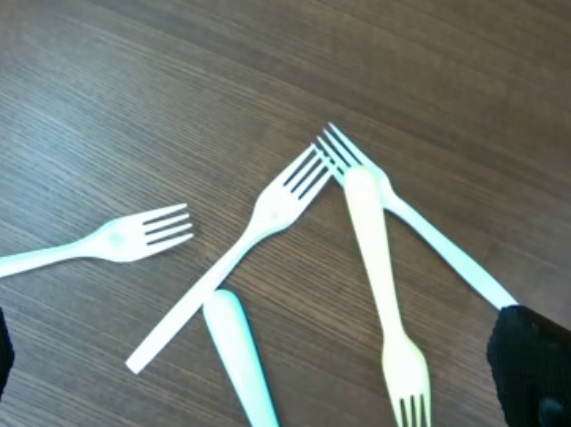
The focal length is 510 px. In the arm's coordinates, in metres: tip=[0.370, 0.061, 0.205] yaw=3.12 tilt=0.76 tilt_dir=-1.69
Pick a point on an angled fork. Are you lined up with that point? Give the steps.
Angled fork: pixel (133, 237)
Spot straight below the gripper: (217, 312)
Error right in the picture ≈ -0.052 m
Error up in the picture ≈ 0.043 m
Picture right, in the arm's axes = (cos(yaw), sin(yaw)) = (cos(3.12), sin(3.12)) = (-1.000, 0.022)
Picture up, in the arm's axes = (-sin(yaw), cos(yaw)) = (-0.022, -1.000)
Move = error right × picture right + error up × picture up = -0.052 × (-1.000, 0.022) + 0.043 × (-0.022, -1.000) = (0.051, -0.044) m
Goal = tip + move = (0.370, 0.061) + (0.051, -0.044) = (0.421, 0.017) m
Length of the move = √(0.051² + (-0.044)²) = 0.067 m
Lined up (within 0.02 m)? 0.067 ≥ 0.02, so no
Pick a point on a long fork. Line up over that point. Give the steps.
Long fork: pixel (291, 193)
Spot straight below the gripper: (217, 312)
Error right in the picture ≈ 0.044 m
Error up in the picture ≈ 0.073 m
Picture right, in the arm's axes = (cos(yaw), sin(yaw)) = (cos(3.12), sin(3.12)) = (-1.000, 0.022)
Picture up, in the arm's axes = (-sin(yaw), cos(yaw)) = (-0.022, -1.000)
Move = error right × picture right + error up × picture up = 0.044 × (-1.000, 0.022) + 0.073 × (-0.022, -1.000) = (-0.046, -0.072) m
Goal = tip + move = (0.370, 0.061) + (-0.046, -0.072) = (0.324, -0.011) m
Length of the move = √((-0.046)² + (-0.072)²) = 0.085 m
Lined up to begin with (within 0.02 m)? 0.085 ≥ 0.02, so no
